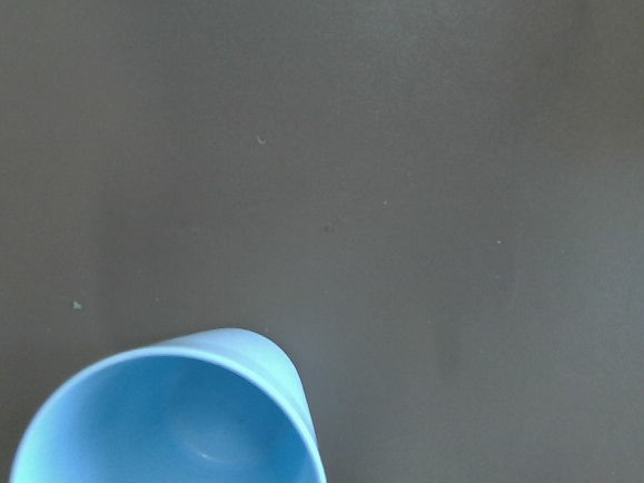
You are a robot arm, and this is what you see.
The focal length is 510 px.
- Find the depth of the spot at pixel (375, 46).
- 20.3 centimeters
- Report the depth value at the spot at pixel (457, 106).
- 20.3 centimeters
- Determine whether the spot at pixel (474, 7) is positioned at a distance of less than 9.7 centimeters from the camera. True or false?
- false
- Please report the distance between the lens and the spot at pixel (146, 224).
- 20.5 centimeters
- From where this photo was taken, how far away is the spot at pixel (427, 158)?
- 20.3 centimeters
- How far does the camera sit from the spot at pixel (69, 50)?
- 20.5 centimeters
